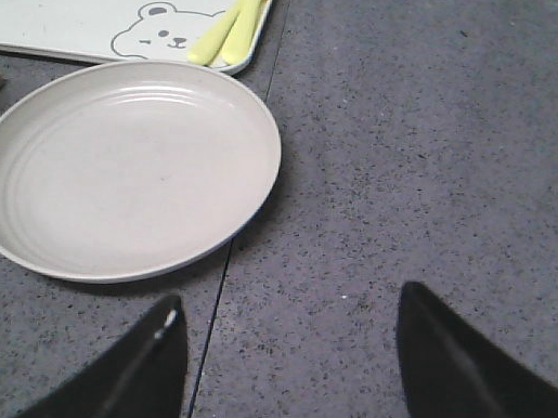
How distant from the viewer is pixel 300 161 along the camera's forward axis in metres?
0.383

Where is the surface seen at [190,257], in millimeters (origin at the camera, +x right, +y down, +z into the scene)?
(-50, 27, 300)

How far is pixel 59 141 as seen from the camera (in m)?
0.398

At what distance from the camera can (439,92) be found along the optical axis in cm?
43.1

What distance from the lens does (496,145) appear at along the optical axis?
38.9 centimetres

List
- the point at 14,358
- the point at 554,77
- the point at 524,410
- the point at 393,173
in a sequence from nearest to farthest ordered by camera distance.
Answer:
the point at 524,410 < the point at 14,358 < the point at 393,173 < the point at 554,77

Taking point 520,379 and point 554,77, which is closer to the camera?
point 520,379

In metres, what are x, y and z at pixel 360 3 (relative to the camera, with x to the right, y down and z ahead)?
(0.082, -0.207, 0.526)

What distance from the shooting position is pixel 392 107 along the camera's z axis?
420 mm

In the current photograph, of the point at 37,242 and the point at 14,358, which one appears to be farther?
the point at 37,242

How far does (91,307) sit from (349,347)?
0.486 ft

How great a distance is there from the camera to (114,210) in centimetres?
35.4

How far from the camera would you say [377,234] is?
33.8cm

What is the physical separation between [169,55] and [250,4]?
0.097 metres

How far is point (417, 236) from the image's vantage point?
33.7cm

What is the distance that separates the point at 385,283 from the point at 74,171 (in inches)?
8.94

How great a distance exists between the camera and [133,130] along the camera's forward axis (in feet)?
1.326

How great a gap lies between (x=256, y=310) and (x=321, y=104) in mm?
191

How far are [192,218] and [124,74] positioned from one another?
0.512 feet

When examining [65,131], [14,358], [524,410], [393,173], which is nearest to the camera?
[524,410]

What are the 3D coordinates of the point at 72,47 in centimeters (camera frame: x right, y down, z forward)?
(-18.7, -14.6, 48.1)

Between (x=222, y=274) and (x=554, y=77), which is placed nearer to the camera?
(x=222, y=274)

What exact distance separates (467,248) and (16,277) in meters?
0.274
